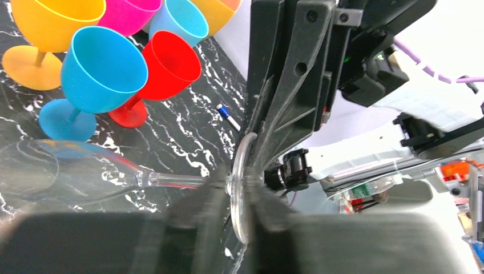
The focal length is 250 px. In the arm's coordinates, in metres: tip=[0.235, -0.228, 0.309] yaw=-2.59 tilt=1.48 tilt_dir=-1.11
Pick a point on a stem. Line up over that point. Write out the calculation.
Stem: at (37, 63)
Spot straight below the gripper: (78, 236)
Offset right in the image ≈ -0.129 m
Offset up in the image ≈ 0.219 m
Image right, in the arm's axes = (cos(yaw), sin(yaw)) = (cos(-2.59), sin(-2.59)) = (-0.852, -0.524)
Image up, in the arm's axes = (-sin(yaw), cos(yaw)) = (0.524, -0.852)
Move = offset right * image right + offset up * image up = -0.129 * (-0.852, -0.524) + 0.219 * (0.524, -0.852) = (0.225, -0.119) m
Target = tip + move = (0.235, -0.228) + (0.225, -0.119) = (0.460, -0.347) m
Distance to move = sqrt(0.225^2 + (-0.119)^2) = 0.255 m
Already lined up (within 0.02 m)? 0.255 >= 0.02, so no
